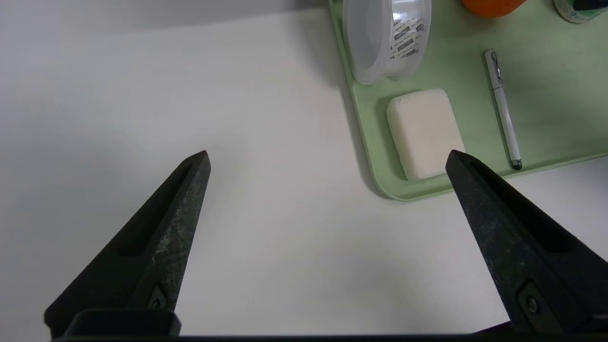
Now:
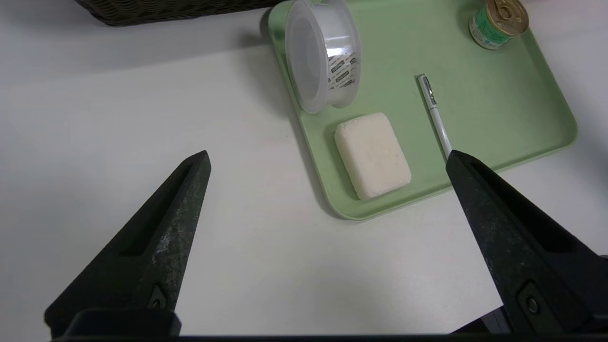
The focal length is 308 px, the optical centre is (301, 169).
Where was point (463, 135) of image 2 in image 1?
[529, 120]
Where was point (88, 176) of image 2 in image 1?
[140, 133]
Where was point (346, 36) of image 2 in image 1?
[416, 0]
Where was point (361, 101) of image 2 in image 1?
[419, 75]
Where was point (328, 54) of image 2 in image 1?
[394, 18]
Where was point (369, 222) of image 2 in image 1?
[415, 204]
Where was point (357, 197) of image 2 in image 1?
[405, 177]
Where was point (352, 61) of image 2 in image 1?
[419, 27]
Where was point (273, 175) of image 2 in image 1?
[319, 146]
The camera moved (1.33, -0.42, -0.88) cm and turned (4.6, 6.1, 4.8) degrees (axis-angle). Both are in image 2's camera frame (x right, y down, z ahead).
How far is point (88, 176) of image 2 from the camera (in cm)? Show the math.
Same point in image 1: (140, 133)
Lens distortion: small
Corrected for the turn = (140, 133) rotated by (-4.6, -6.1, -4.8) degrees = (95, 172)
Disparity in x = 95 − 88 = 7 px, too small to triangulate
Estimated depth ≈ 28.4 cm
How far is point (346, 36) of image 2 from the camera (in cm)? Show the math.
Same point in image 1: (416, 0)
Lens distortion: small
Corrected for the turn = (416, 0) rotated by (-4.6, -6.1, -4.8) degrees = (364, 28)
Disparity in x = 364 − 346 = 18 px
Pixels from centre = 364 − 301 = 63 px
Depth = (focal length × move right − pixels from centre × move ahead) ÷ disparity = (308 × 1.33 − 63 × (-0.88)) ÷ 18 = (409.64 − (-55.44)) ÷ 18 = 465.08 ÷ 18 = 25.8 cm
